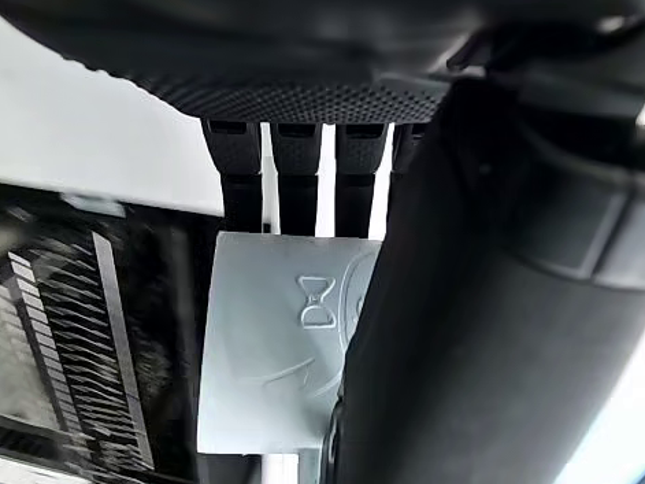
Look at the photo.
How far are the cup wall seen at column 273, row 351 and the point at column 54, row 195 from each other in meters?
0.433 m
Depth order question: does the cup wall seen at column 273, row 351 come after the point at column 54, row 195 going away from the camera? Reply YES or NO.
NO
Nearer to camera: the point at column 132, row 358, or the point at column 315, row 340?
the point at column 315, row 340
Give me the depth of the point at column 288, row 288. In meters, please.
0.118 m
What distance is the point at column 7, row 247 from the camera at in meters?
0.421 m
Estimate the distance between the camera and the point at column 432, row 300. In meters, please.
0.046 m
